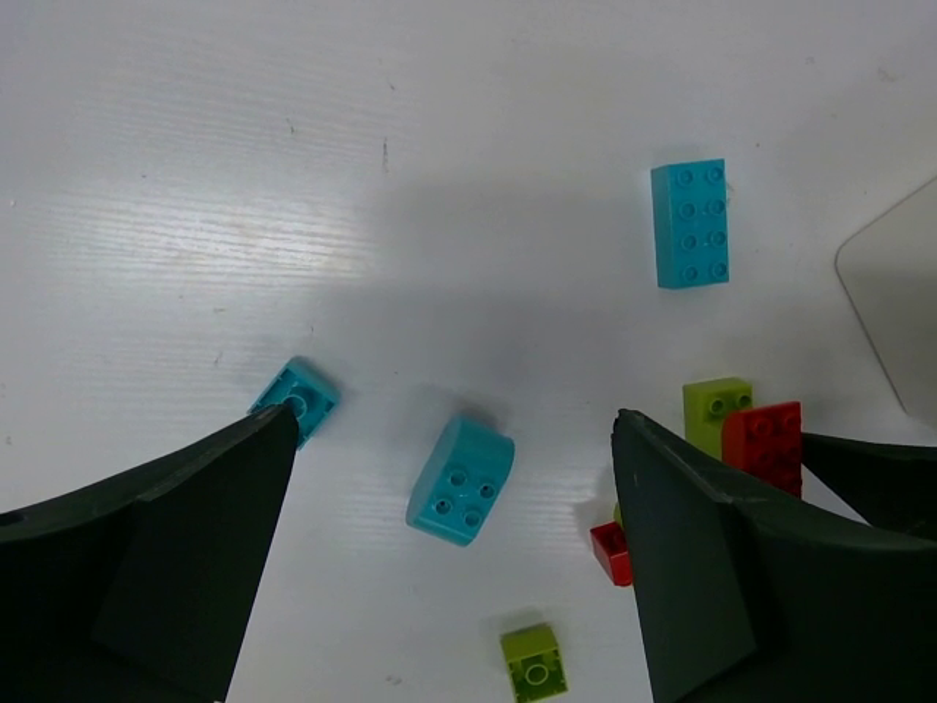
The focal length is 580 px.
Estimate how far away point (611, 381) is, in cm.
32.2
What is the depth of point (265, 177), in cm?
27.8
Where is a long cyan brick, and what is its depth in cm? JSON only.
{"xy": [688, 223], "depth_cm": 29.1}
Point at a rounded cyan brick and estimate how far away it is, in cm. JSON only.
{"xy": [461, 481], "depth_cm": 27.9}
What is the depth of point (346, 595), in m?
0.323
